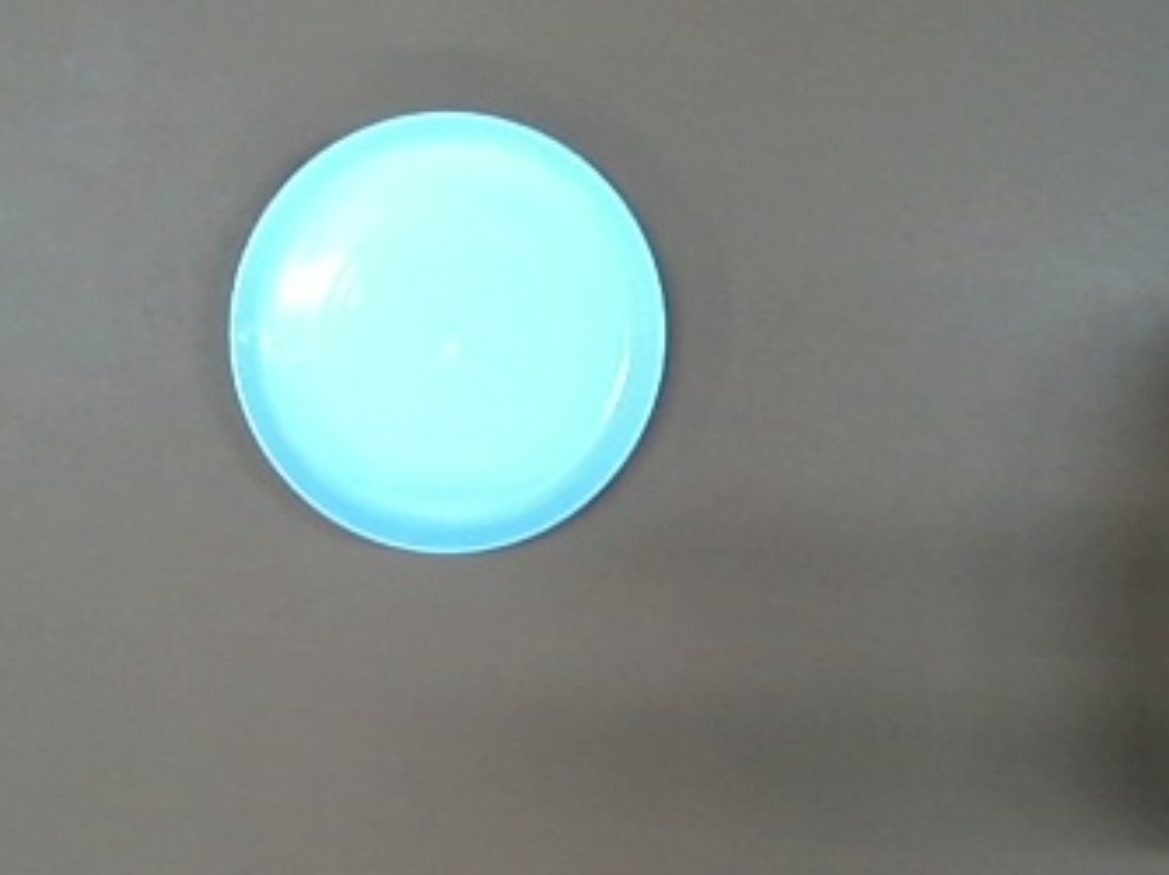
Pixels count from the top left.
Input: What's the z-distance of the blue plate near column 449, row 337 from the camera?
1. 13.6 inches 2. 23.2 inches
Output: 2
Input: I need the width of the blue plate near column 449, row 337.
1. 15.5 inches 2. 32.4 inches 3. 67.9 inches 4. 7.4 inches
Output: 4
